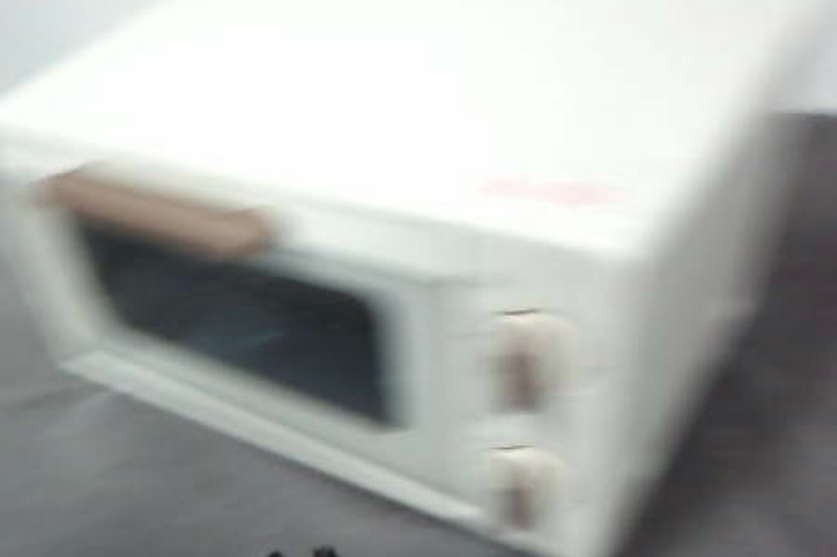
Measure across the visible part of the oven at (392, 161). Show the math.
Actual size ≈ 42.4 cm
Edges: (95, 43), (750, 304)
Size in the image = √((750 − 95)² + (304 − 43)²) = 705 px
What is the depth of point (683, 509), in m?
0.423
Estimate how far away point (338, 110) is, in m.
0.371
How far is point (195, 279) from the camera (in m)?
0.430
